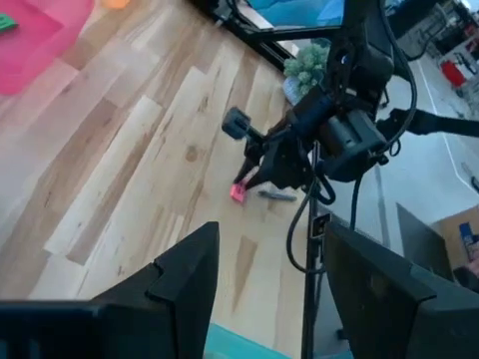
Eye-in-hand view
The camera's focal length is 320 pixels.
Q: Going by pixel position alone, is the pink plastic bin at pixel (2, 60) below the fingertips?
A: no
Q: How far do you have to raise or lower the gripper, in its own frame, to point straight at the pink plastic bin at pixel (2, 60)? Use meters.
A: 0.062 metres up
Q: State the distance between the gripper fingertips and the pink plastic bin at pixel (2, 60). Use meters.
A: 0.390 metres
